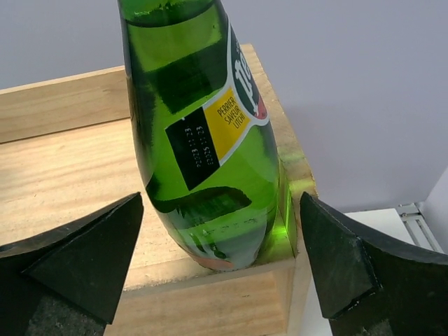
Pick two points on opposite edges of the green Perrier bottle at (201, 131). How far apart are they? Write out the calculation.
Real size ≈ 5.7 cm
Endpoints: (134, 141), (269, 121)
Apparent size = sqrt((269 - 134)^2 + (141 - 121)^2) = 136 px
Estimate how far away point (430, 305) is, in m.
0.054
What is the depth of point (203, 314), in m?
0.354
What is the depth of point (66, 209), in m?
0.225
